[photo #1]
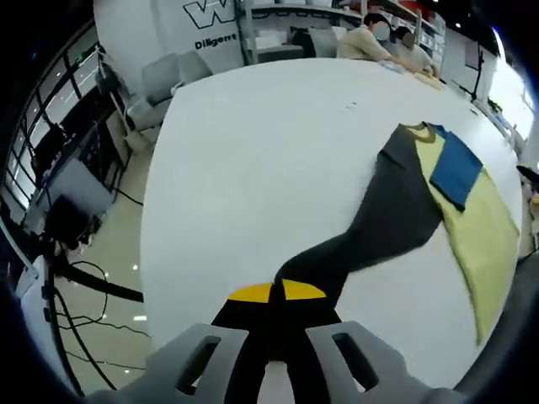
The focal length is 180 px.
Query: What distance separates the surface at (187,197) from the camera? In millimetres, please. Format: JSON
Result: {"answer_mm": 237}
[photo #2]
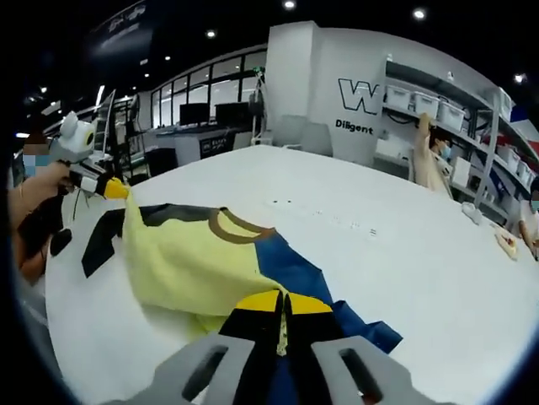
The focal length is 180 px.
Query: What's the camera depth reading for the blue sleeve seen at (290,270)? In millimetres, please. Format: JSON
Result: {"answer_mm": 238}
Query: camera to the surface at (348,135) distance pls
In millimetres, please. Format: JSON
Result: {"answer_mm": 2177}
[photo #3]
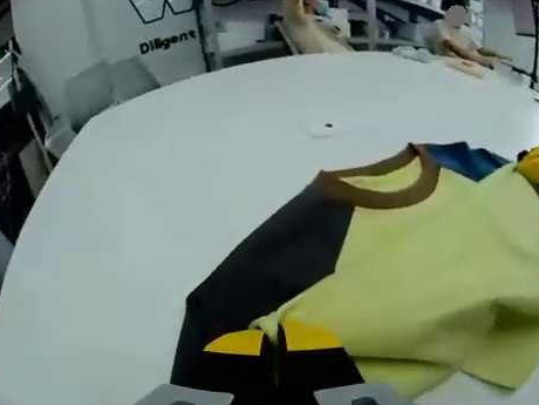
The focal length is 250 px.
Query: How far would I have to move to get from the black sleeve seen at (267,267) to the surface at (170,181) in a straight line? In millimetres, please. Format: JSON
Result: {"answer_mm": 160}
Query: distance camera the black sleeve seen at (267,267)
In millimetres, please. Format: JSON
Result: {"answer_mm": 154}
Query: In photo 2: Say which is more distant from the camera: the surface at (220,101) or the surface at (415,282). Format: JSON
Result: {"answer": "surface at (220,101)"}
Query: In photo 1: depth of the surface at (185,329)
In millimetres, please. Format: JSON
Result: {"answer_mm": 137}
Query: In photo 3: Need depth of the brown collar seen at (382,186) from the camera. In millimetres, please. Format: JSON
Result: {"answer_mm": 202}
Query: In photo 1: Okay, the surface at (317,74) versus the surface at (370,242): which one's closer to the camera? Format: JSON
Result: {"answer": "surface at (370,242)"}
